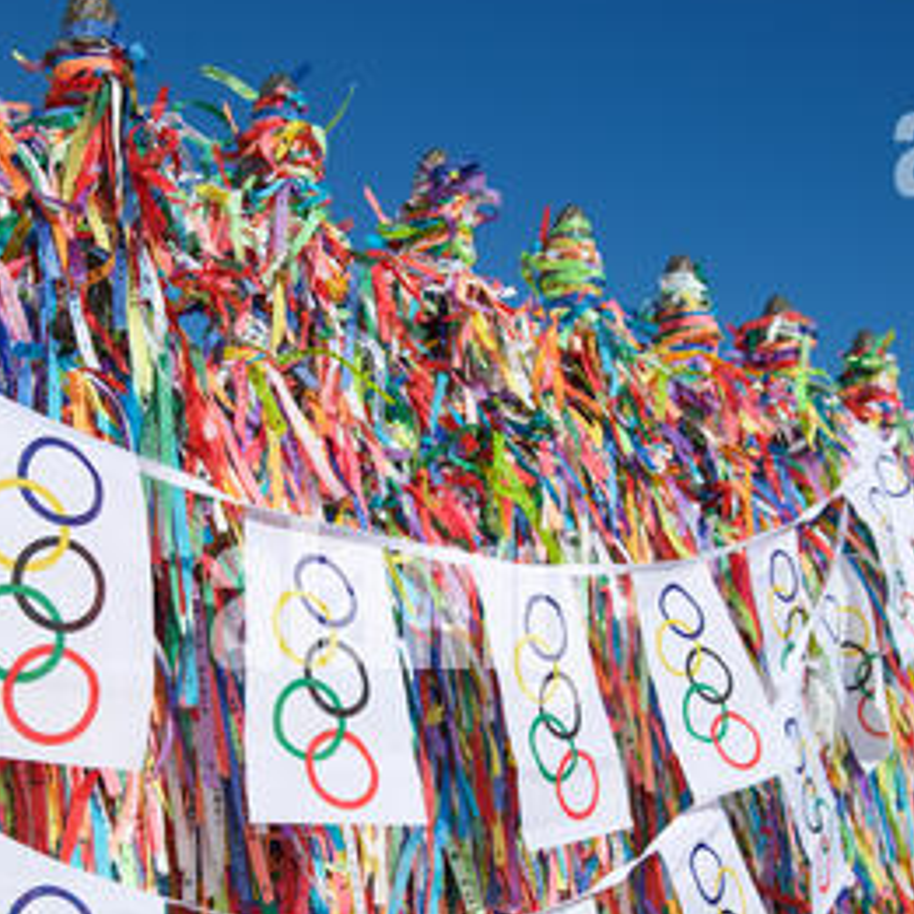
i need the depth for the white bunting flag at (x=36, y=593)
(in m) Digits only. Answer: 1.58
